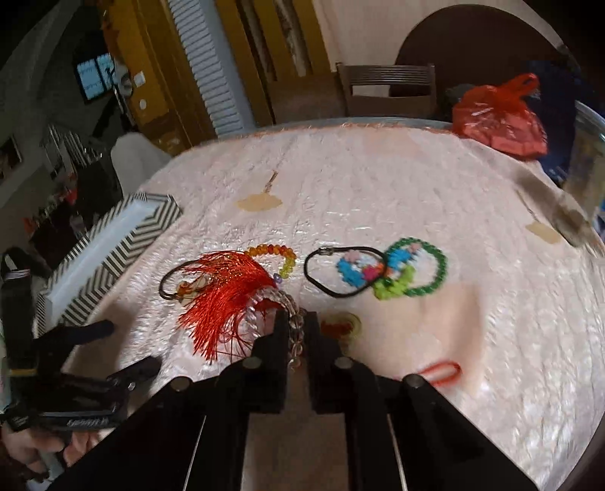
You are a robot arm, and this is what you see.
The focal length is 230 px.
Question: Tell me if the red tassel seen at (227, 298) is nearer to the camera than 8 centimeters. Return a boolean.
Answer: false

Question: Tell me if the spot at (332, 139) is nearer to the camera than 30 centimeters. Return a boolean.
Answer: false

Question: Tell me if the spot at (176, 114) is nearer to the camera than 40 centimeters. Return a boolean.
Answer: false

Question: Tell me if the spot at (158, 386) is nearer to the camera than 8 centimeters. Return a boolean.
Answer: false

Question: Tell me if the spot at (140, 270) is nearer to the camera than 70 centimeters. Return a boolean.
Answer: true

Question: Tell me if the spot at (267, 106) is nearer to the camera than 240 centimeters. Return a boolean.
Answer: true

